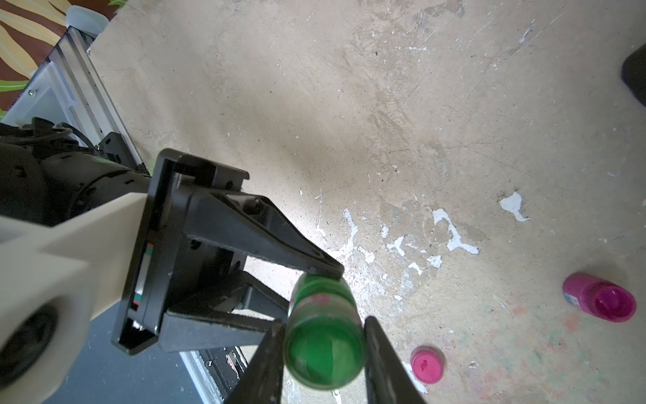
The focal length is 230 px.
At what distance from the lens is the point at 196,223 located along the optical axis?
0.353ft

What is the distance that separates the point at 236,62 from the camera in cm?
32.3

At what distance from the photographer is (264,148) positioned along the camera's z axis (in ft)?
1.02

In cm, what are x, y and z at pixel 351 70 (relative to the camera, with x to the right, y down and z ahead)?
(3.7, -15.4, 28.5)

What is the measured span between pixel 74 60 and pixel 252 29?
34.3 cm

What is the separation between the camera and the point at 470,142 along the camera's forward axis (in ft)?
0.83

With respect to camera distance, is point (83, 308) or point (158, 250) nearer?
point (83, 308)

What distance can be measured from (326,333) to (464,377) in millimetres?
270

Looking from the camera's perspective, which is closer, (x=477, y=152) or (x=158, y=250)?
(x=158, y=250)

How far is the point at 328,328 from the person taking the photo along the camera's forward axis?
84 mm

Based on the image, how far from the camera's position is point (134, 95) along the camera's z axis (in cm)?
36.5

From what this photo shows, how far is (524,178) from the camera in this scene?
0.24 metres

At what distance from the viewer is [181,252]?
0.11m

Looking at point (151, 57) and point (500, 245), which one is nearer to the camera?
point (500, 245)

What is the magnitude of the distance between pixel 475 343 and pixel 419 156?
0.672 feet

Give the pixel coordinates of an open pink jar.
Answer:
(599, 300)

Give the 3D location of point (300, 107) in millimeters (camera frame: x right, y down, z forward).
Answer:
(-27, -117, 300)

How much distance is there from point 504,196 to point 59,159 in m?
0.38
